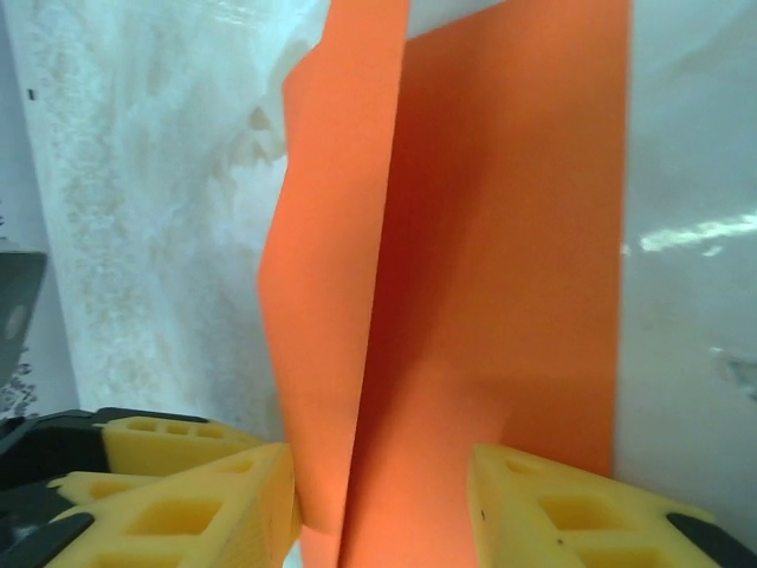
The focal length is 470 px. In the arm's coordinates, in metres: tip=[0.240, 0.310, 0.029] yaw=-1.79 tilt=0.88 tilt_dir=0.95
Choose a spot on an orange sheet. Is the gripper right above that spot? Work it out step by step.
Orange sheet: pixel (492, 346)
Spot straight below the gripper: (449, 432)
Gap right in the picture ≈ 0.011 m
Gap up in the picture ≈ 0.023 m
Picture right, in the arm's axes = (cos(yaw), sin(yaw)) = (cos(-1.79), sin(-1.79)) = (-0.217, -0.976)
Picture up, in the arm's axes = (-sin(yaw), cos(yaw)) = (0.976, -0.217)
Move = gap right · picture right + gap up · picture up = 0.011 · (-0.217, -0.976) + 0.023 · (0.976, -0.217) = (0.020, -0.016) m
New position = tip + move = (0.240, 0.310) + (0.020, -0.016) = (0.260, 0.294) m
Distance to move = √(0.020² + (-0.016)²) = 0.026 m
Lined up (within 0.02 m)? 0.026 ≥ 0.02, so no
